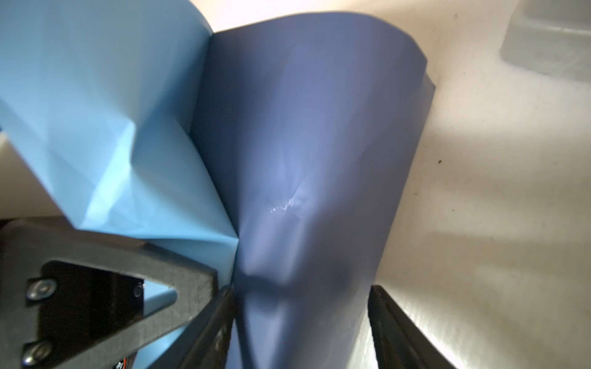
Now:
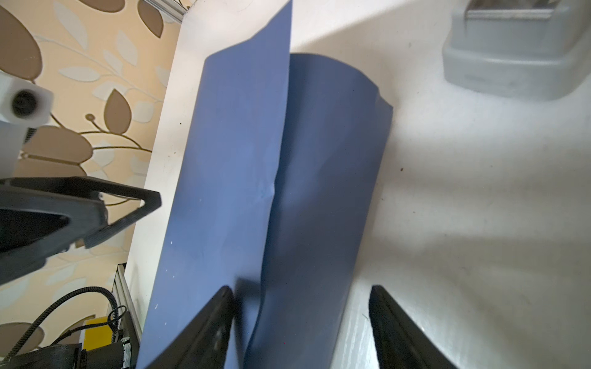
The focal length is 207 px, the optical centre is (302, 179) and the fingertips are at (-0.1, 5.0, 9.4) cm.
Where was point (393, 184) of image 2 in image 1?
[429, 178]
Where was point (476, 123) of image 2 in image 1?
[539, 111]
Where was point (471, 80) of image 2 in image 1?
[540, 58]
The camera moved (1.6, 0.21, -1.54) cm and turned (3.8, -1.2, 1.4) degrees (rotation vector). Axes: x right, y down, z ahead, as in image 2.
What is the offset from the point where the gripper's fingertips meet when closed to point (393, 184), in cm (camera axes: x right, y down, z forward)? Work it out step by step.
In image 1: (429, 178)
Lens distortion: small
Without the rotation = (429, 178) rotated by (-3.8, 1.2, -1.4) degrees = (435, 189)
Parallax in x = 435 − 393 = 42 px
Pixels from centre = 435 − 302 = 133 px
Depth = (focal length × move right − pixels from centre × move ahead) ÷ parallax = (207 × 1.6 − 133 × (-1.54)) ÷ 42 = (331.2 − (-204.82)) ÷ 42 = 536.02 ÷ 42 = 12.8 cm
Right of the camera = (x − centre x) × depth ÷ focal length = (393 − 302) × 12.8 ÷ 207 = 5.6 cm
Down from the camera = (y − centre y) × depth ÷ focal length = (184 − 179) × 12.8 ÷ 207 = 0.3 cm
From the fingertips = (right, down, depth) − fingertips = (5.6, 0.3, 12.8) − (-0.1, 5.0, 9.4) = (5.7, -4.7, 3.4) cm
Would closing now pinch that exact spot? no
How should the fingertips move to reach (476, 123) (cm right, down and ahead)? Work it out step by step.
In image 1: (539, 111)
Lens distortion: small
Without the rotation = (539, 111) rotated by (-3.8, 1.2, -1.4) degrees = (543, 119)
Parallax in x = 543 − 476 = 67 px
Pixels from centre = 543 − 302 = 241 px
Depth = (focal length × move right − pixels from centre × move ahead) ÷ parallax = (207 × 1.6 − 241 × (-1.54)) ÷ 67 = (331.2 − (-371.14)) ÷ 67 = 702.34 ÷ 67 = 10.5 cm
Right of the camera ≈ 8.9 cm
Down from the camera ≈ -2.7 cm
From the fingertips = (right, down, depth) − fingertips = (8.9, -2.7, 10.5) − (-0.1, 5.0, 9.4) = (9.0, -7.7, 1.1) cm
Would closing now pinch that exact spot? no
